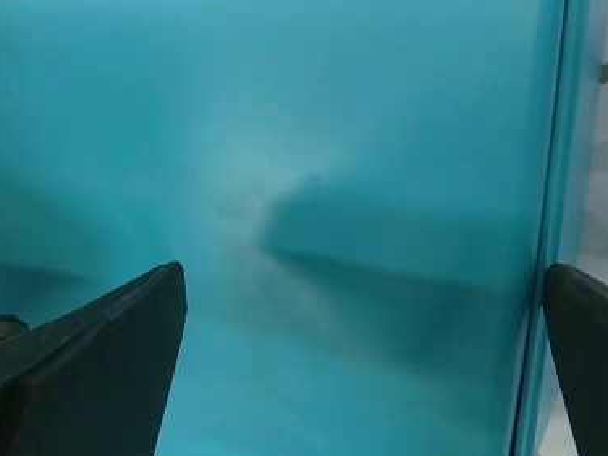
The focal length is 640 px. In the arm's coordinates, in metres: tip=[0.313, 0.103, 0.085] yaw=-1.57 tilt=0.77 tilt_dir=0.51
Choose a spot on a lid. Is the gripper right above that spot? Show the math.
Lid: pixel (253, 57)
Where the gripper would land: (367, 277)
Gap right in the image ~ -0.028 m
Gap up in the image ~ 0.051 m
Image right, in the arm's axes = (cos(yaw), sin(yaw)) = (cos(-1.57), sin(-1.57)) = (0.001, -1.000)
Image up, in the arm's axes = (-sin(yaw), cos(yaw)) = (1.000, 0.001)
Move = gap right * image right + gap up * image up = -0.028 * (0.001, -1.000) + 0.051 * (1.000, 0.001) = (0.051, 0.028) m
New position = tip + move = (0.313, 0.103) + (0.051, 0.028) = (0.364, 0.131) m
Distance to move = sqrt(0.051**2 + 0.028**2) = 0.058 m
Lined up (within 0.02 m)? 0.058 >= 0.02, so no
